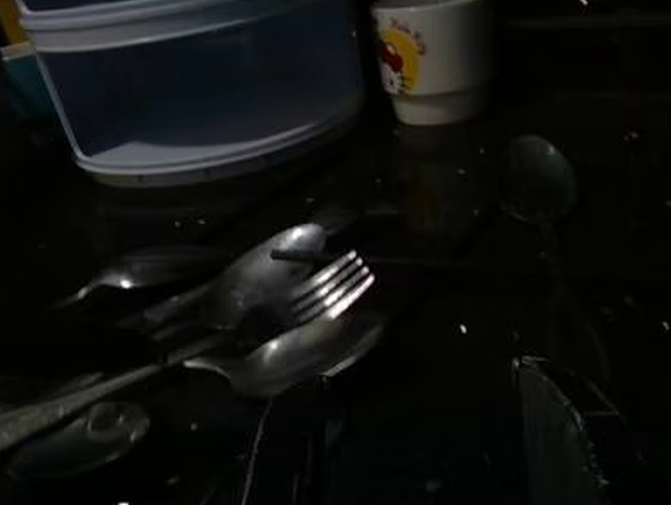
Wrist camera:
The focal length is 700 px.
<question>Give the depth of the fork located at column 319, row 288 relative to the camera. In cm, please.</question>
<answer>I'd estimate 29.3 cm.</answer>
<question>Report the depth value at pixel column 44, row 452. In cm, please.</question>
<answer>Estimated at 23.9 cm.</answer>
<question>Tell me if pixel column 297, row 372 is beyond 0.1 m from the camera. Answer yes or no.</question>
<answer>Yes</answer>
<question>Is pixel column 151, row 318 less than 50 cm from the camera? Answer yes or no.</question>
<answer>Yes</answer>
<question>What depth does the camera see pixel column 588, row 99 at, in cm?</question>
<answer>Approximately 47.9 cm.</answer>
